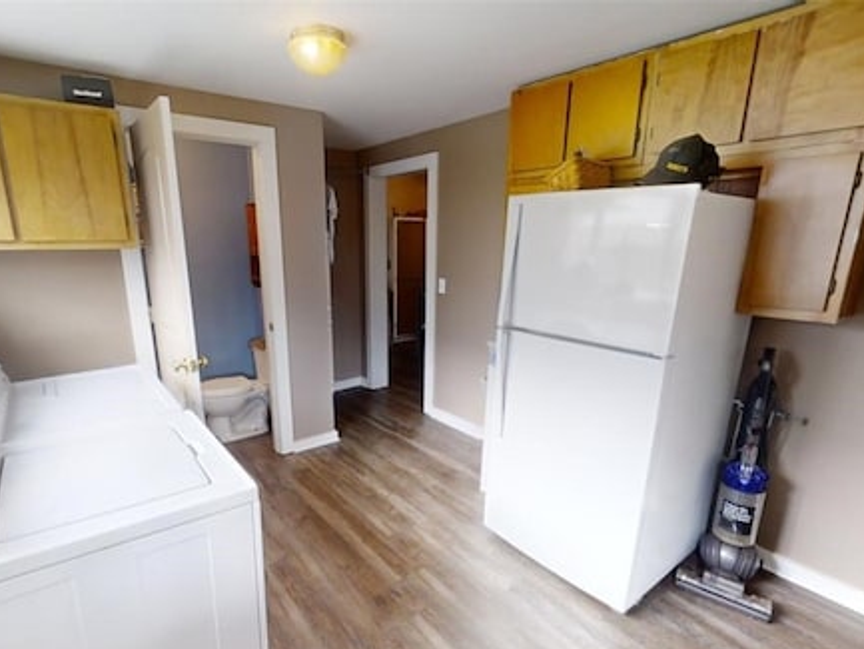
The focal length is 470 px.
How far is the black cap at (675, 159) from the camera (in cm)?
160.4
